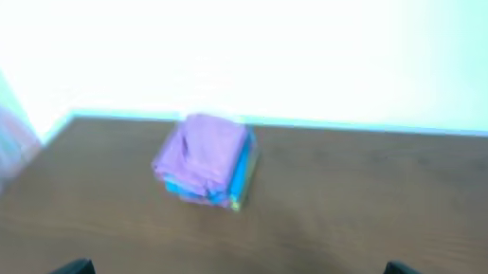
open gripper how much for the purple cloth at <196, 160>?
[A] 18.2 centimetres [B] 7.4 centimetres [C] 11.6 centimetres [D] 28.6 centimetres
C
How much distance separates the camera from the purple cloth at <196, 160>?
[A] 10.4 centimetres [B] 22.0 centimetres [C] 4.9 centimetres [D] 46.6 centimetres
D
